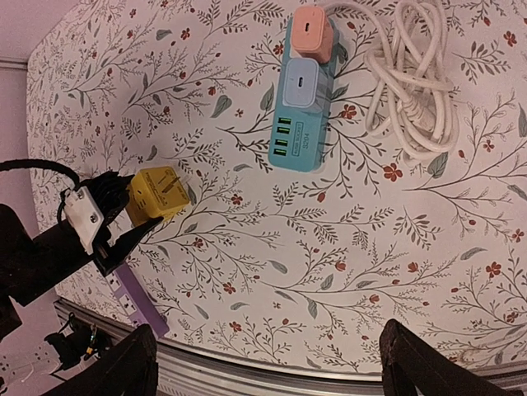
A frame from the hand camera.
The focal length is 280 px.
Query: Where in 3D space is the pink charger, relative to the camera? Use the camera axes x forward, y right, z down and give the answer in centimetres.
Result: (20.2, 3.9, -13.3)
Query: What translation, in centimetres, carries the fingertip point onto the plug? Express it along the camera axes: x forward, y right, z down.
Result: (22.3, -12.8, -5.5)
